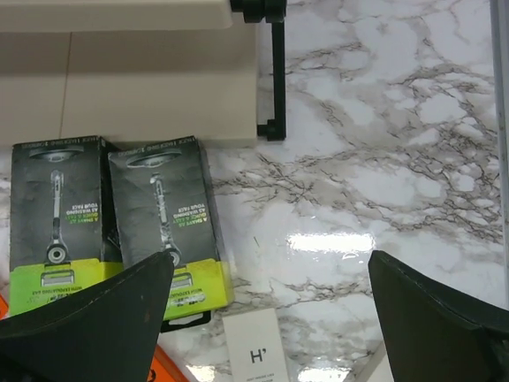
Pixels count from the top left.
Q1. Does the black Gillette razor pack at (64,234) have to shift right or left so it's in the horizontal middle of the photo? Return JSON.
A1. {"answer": "right"}

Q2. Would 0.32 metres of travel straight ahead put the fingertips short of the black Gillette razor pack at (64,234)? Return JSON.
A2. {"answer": false}

